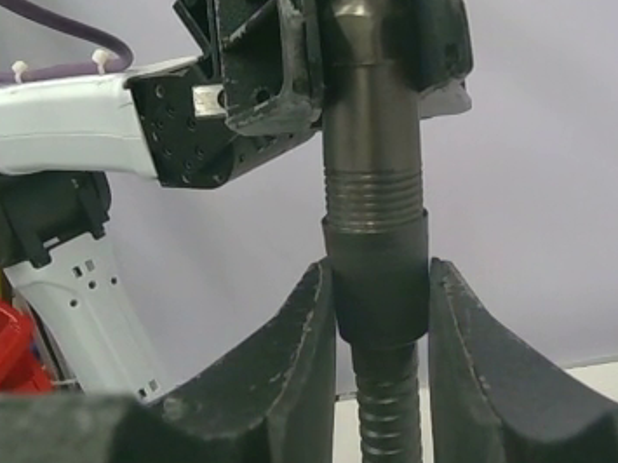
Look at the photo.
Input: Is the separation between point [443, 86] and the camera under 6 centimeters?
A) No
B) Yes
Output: A)
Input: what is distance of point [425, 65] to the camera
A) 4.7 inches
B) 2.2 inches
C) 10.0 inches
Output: A)
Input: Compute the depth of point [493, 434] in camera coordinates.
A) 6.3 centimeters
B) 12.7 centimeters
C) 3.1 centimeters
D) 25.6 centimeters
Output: A)
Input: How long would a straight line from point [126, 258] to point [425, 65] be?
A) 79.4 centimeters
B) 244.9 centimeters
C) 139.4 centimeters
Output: A)
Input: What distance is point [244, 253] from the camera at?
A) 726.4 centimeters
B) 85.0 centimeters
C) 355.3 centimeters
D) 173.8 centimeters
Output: B)
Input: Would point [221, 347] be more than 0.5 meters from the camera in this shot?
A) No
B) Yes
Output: B)
